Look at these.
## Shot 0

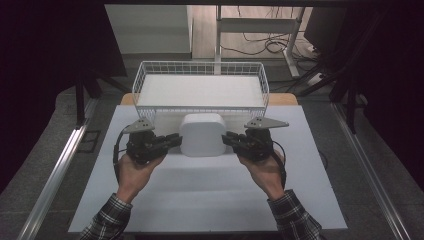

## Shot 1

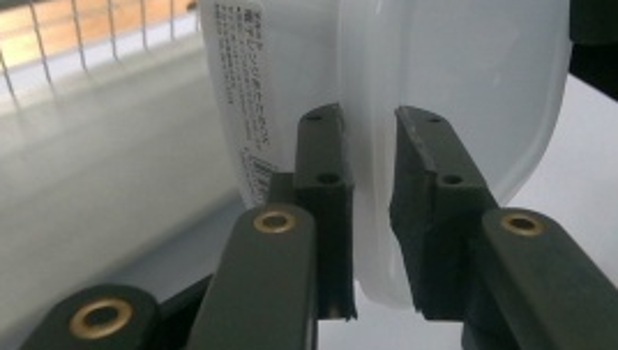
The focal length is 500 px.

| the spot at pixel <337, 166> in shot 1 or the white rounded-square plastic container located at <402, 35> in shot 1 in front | the spot at pixel <337, 166> in shot 1 |
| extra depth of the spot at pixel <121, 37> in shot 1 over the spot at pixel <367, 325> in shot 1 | 4.6 inches |
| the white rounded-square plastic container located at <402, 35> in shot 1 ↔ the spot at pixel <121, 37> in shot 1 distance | 14.0 inches |
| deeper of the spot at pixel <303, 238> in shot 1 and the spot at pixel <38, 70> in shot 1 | the spot at pixel <38, 70> in shot 1 |
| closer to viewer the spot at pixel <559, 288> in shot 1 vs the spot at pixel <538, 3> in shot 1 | the spot at pixel <559, 288> in shot 1 |
